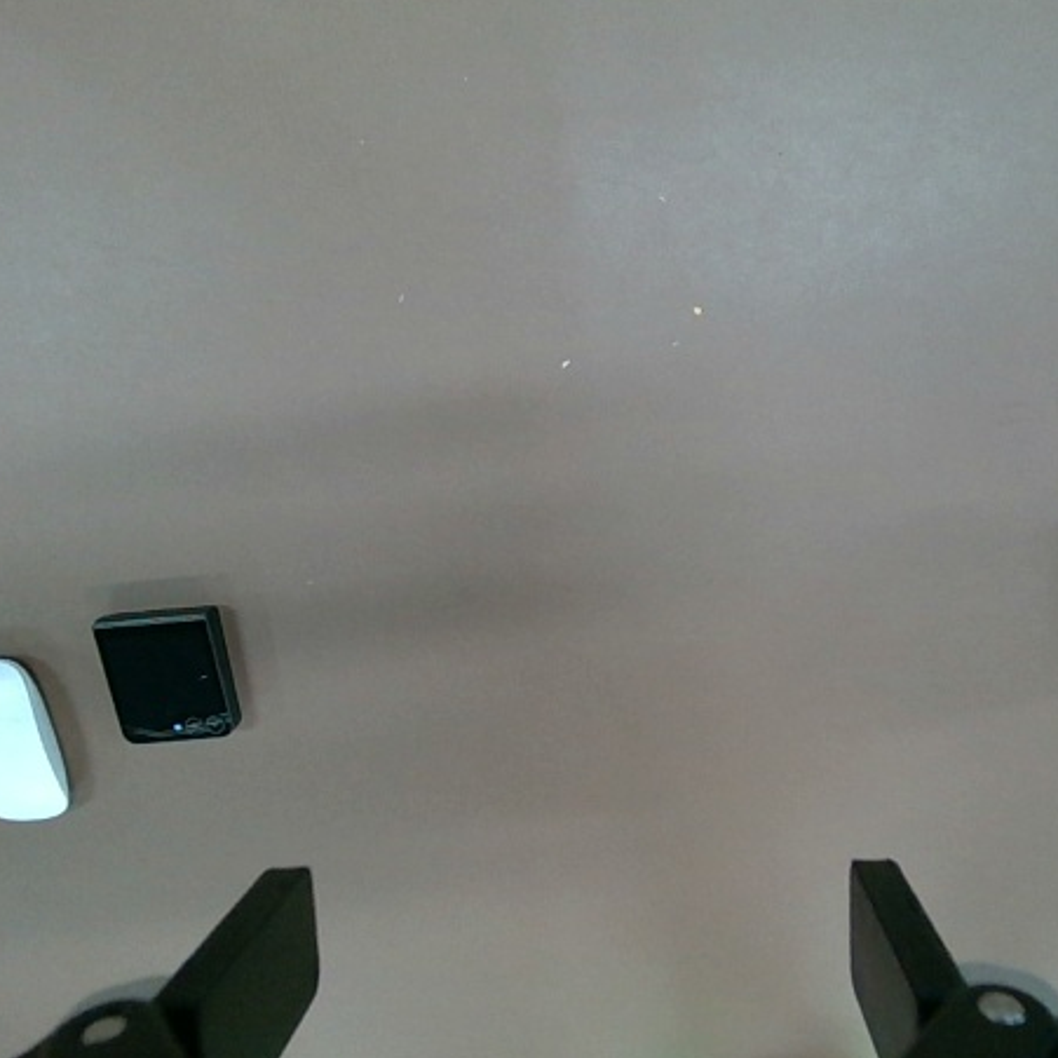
- If the phone and the white mouse were packed in a box in reverse order from how the photo shows them, which side would the white mouse be on, right or left?
- Right.
- If the aim is to nudge the white mouse so it ends up nearer the phone, should the gripper contact the white mouse on its left or right side from the camera's perspective?
- Left.
